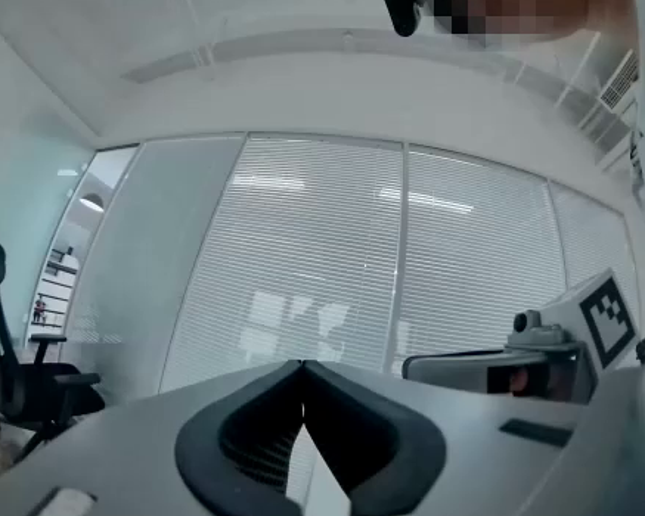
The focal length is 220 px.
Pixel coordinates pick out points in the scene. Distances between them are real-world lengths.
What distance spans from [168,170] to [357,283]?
1.592 metres

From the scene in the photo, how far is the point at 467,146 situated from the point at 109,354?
2.714 m

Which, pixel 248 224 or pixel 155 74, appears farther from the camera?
pixel 155 74

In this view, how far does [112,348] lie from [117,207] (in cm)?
111.3

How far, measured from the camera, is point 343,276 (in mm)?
1097

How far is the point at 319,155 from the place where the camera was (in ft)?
4.381

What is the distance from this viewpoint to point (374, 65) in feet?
5.117

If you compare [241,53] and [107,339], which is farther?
[241,53]

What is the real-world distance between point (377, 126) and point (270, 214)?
934 millimetres

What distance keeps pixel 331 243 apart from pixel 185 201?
3.337 ft

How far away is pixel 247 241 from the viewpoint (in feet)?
3.867

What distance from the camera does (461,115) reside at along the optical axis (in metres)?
1.351

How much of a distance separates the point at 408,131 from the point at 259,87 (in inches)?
50.83

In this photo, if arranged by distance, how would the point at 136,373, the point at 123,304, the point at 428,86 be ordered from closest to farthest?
the point at 136,373 < the point at 123,304 < the point at 428,86

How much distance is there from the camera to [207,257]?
3.806 feet

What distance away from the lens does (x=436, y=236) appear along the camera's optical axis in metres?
1.134

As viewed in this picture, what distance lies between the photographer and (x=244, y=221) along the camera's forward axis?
1217 mm

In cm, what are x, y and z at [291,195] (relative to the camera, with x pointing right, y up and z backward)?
(-17.7, 36.7, -125.4)

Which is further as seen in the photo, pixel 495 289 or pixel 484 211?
pixel 484 211

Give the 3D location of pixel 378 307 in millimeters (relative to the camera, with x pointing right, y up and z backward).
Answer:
(269, -235, -1046)

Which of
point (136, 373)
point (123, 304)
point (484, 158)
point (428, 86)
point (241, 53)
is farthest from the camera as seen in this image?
point (241, 53)

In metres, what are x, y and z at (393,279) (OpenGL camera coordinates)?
(0.349, -0.105, -1.082)

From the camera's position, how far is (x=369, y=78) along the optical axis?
150.5cm
